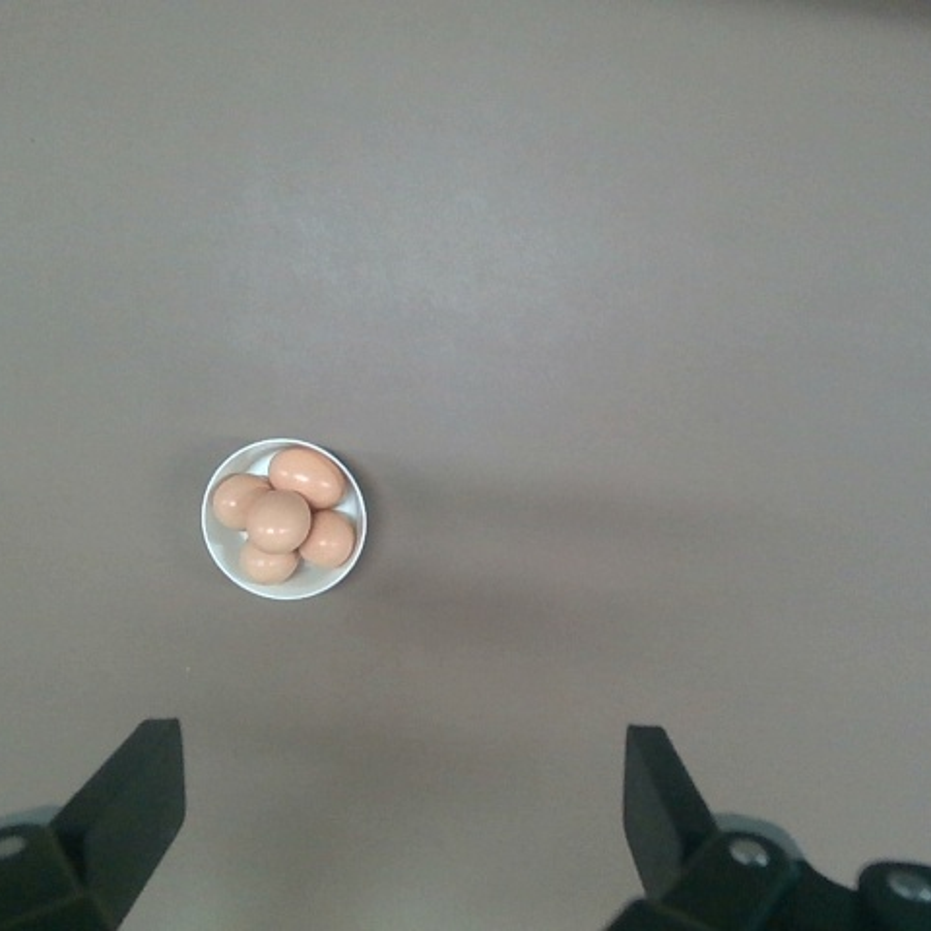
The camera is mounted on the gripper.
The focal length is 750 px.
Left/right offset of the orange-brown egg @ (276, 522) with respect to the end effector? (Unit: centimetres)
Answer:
11.4 centimetres to the left.
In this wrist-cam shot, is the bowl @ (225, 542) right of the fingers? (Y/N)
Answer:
N.
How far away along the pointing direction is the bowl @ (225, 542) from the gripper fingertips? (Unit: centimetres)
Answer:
About 39.0 centimetres.
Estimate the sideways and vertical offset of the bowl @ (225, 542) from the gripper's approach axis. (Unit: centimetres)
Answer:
15.9 centimetres to the left; 4.0 centimetres down.
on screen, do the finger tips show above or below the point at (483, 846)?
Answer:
Above.
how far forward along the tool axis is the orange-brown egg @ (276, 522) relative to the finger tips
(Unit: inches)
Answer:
About 14.2 inches.
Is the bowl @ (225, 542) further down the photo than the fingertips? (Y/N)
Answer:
N.
